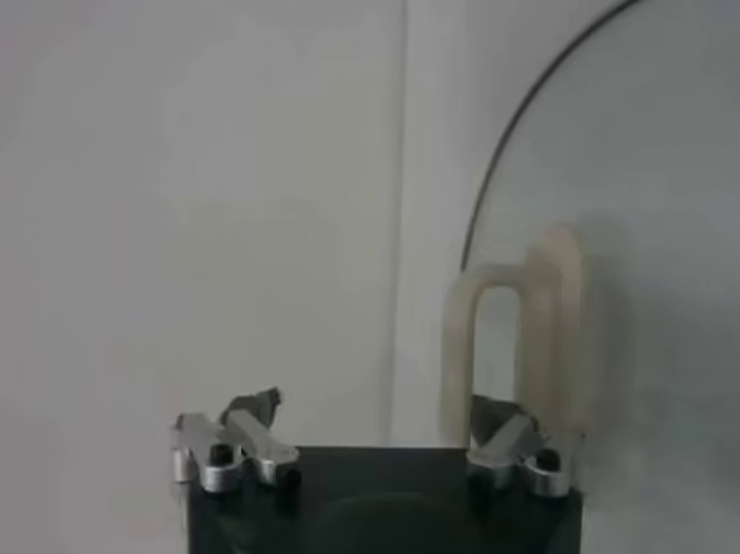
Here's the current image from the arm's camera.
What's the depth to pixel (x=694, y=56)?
165 mm
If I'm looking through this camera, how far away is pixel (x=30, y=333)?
452 mm
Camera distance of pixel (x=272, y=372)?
493 mm
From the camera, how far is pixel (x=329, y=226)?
488 mm
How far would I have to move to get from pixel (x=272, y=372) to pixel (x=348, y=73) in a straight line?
303 mm
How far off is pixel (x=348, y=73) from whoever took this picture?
477 mm
